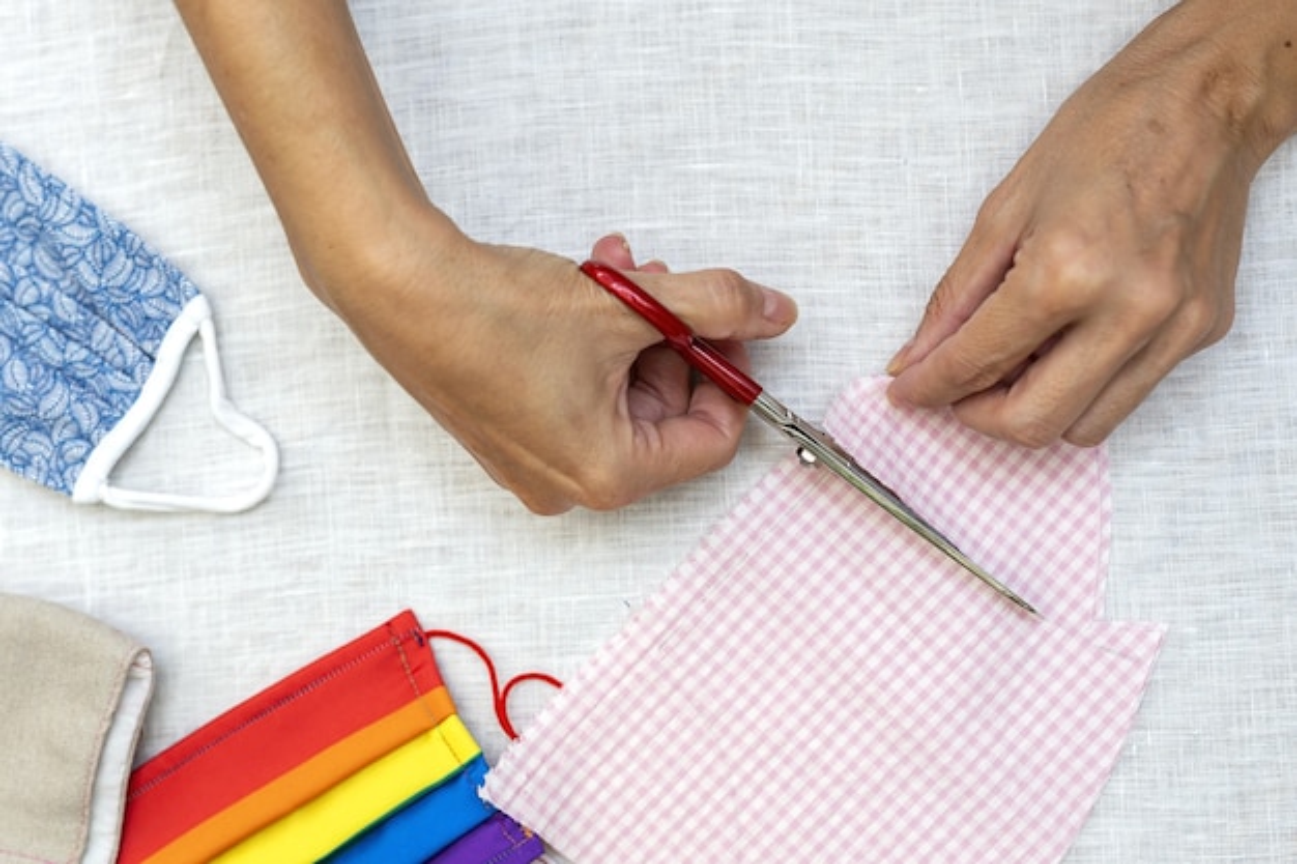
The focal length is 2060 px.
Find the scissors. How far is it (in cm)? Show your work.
Pixel: (784, 419)
Edges: (581, 266), (1032, 614)
Span in the image = √((1032 − 581)² + (614 − 266)²) = 570 px
True span ≈ 16.0 cm
Distance = focal length × true span / span in the image = 2060 × 16.0 / 570 = 57.8 cm
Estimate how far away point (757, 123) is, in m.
0.618
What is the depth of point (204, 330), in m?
0.621
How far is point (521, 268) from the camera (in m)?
0.561
